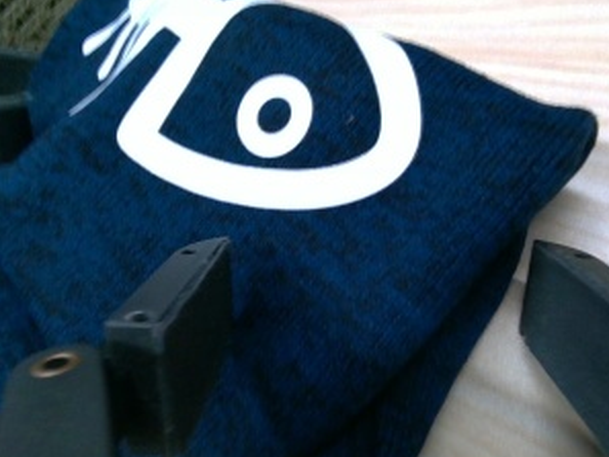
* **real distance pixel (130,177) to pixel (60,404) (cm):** 9.1
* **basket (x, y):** No basket in view
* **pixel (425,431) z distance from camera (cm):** 8.7
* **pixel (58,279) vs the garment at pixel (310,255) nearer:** garment at pixel (310,255)
